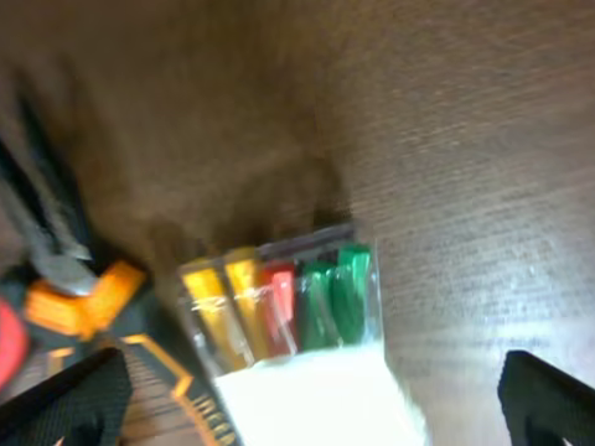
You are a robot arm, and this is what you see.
* **the spot at pixel (278,201) depth (from camera):** 144 mm.
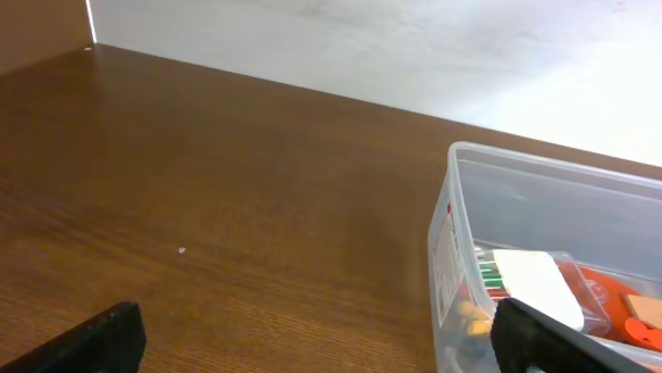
* **the spot at pixel (400,83) depth (from camera):** 600 mm.
